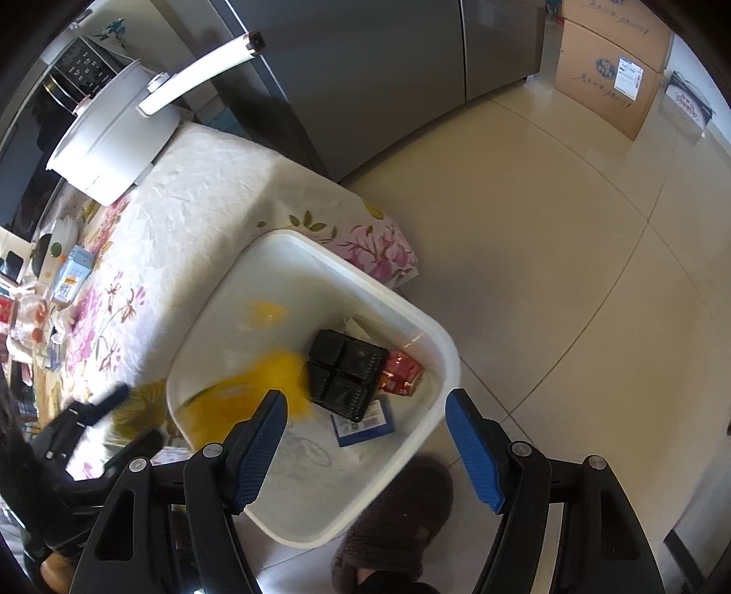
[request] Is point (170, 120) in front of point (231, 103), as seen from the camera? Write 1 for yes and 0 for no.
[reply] 1
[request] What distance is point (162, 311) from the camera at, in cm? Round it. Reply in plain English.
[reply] The z-distance from the camera to point (162, 311) is 19 cm.
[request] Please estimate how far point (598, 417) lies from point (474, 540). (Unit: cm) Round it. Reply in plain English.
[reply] The actual distance between point (598, 417) and point (474, 540) is close to 30 cm.
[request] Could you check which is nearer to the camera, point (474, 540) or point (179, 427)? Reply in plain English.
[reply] Out of point (474, 540) and point (179, 427), closest to the camera is point (179, 427).
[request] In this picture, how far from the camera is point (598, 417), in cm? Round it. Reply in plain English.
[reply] Point (598, 417) appears at a camera distance of 35 cm.
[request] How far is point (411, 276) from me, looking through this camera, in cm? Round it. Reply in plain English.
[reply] From where the picture was taken, point (411, 276) is about 41 cm away.
